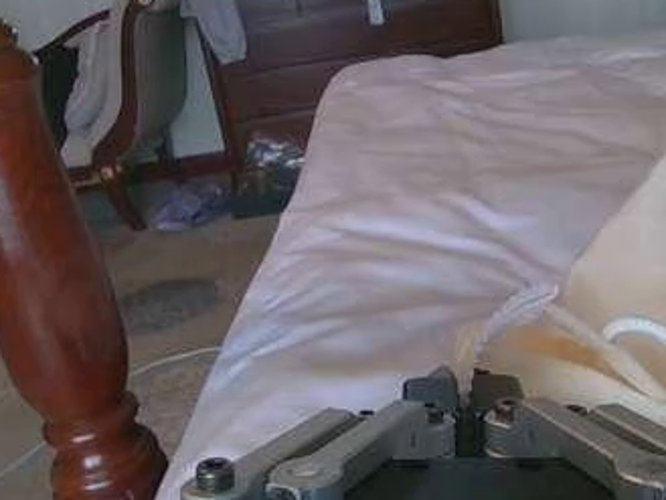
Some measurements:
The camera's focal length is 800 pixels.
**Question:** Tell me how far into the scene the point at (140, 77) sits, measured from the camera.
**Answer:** About 293.1 centimeters

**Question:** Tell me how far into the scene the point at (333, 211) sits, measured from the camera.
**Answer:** About 78.9 centimeters

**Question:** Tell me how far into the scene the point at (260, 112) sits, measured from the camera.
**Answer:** About 314.7 centimeters

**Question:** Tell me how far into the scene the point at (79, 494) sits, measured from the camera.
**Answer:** About 69.7 centimeters

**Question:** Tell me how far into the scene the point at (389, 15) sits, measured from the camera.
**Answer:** About 299.9 centimeters

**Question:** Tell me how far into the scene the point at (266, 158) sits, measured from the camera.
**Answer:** About 316.0 centimeters

